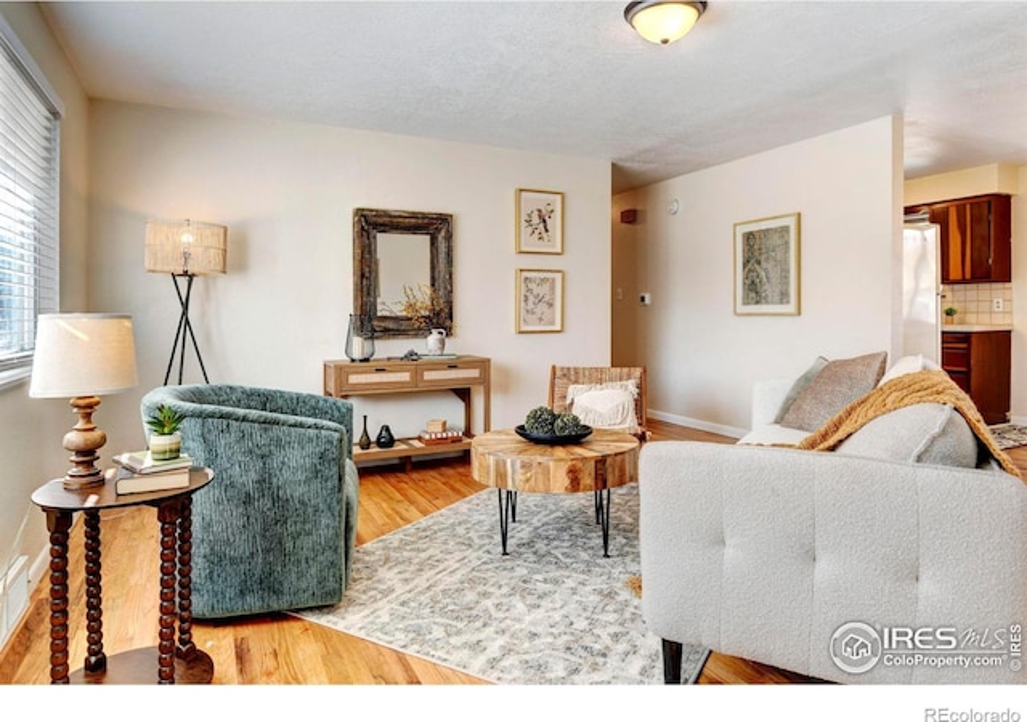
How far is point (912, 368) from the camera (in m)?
2.483
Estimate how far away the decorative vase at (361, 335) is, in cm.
429.3
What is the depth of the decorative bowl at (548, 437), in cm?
273.2
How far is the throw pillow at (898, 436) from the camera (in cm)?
147.6
